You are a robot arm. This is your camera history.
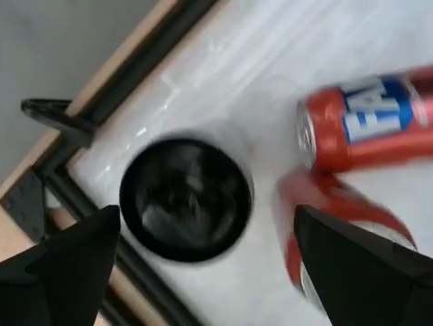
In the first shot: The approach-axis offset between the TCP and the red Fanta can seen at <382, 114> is 8 cm.
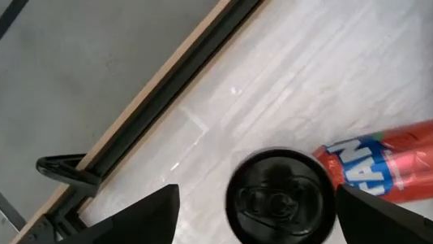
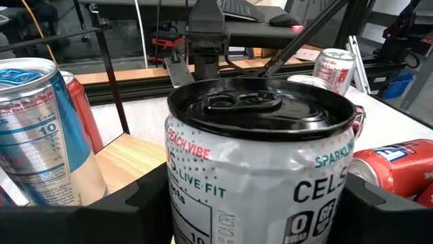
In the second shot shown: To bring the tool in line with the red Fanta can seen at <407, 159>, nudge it right.
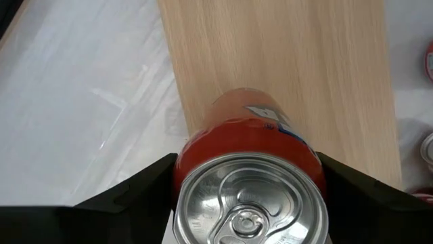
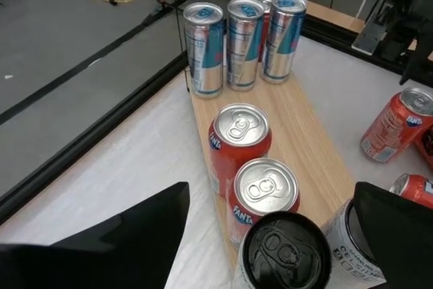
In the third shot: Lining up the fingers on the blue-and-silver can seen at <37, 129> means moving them 12 cm left and 1 cm up.
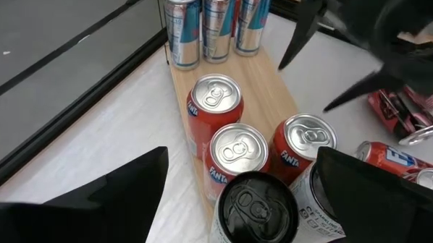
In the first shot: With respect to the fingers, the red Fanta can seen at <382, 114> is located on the right.
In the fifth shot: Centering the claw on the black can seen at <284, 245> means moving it 1 cm right and 6 cm down.
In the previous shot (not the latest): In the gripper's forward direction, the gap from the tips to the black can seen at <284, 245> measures 3 cm.
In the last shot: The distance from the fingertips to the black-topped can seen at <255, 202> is 6 cm.
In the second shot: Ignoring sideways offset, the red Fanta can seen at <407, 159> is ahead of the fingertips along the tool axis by 9 cm.
